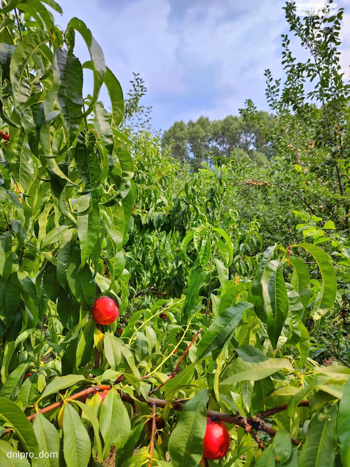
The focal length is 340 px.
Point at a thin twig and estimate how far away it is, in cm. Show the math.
Location: (280, 409)
Opposite edges: (256, 416), (309, 401)
Apparent size = √((309 - 256)² + (416 - 401)²) = 55 px
Real size ≈ 8.3 cm
Depth = focal length · real size / apparent size = 340 · 8.3 / 55 = 51.3 cm
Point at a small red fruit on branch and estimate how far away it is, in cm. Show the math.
Location: (215, 440)
Opposite edges: (215, 458), (216, 421)
Apparent size = √((216 - 215)² + (458 - 421)²) = 37 px
Real size ≈ 5.8 cm
Depth = focal length · real size / apparent size = 340 · 5.8 / 37 = 53.3 cm
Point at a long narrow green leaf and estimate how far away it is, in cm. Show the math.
Location: (274, 299)
Opposite edges: (273, 259), (275, 347)
Apparent size = √((275 - 273)² + (347 - 259)²) = 88 px
Real size ≈ 13.6 cm
Depth = focal length · real size / apparent size = 340 · 13.6 / 88 = 52.5 cm
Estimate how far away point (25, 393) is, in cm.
65.8
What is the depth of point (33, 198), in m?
0.684
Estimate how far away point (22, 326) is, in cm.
75.2
